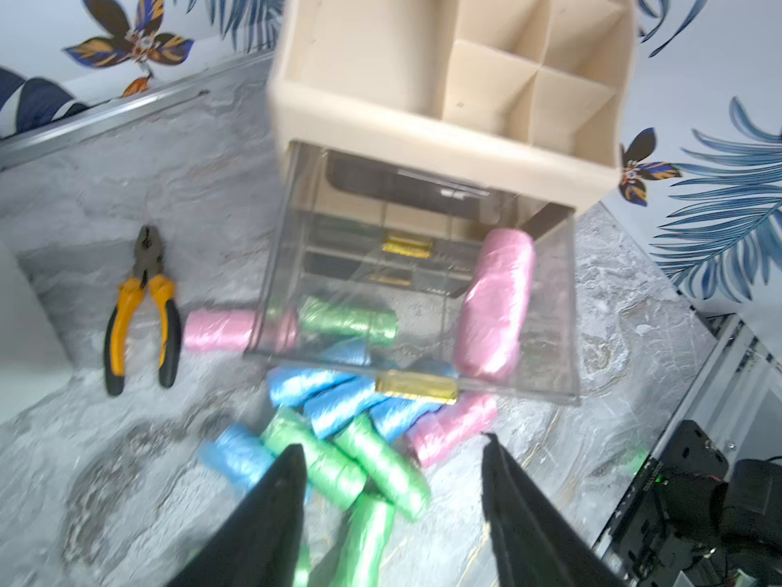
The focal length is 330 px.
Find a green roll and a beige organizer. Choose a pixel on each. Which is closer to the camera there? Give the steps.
Green roll: at (401, 484), depth ≈ 31.5 cm
Beige organizer: at (470, 90), depth ≈ 21.0 cm
Compare the depths: 21.0 < 31.5
Answer: beige organizer
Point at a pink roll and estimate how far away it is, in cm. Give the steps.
Position in the image: (496, 300)
Edge pixels: (464, 298), (527, 309)
Size in pixels = sqrt((527 - 464)^2 + (309 - 298)^2) = 64 px
Actual size ≈ 4.3 cm
Depth = focal length * actual size / size in pixels = 330 * 4.3 / 64 = 22.2 cm
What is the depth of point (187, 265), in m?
0.367
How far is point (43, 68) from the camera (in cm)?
36.7
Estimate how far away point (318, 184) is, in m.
0.247
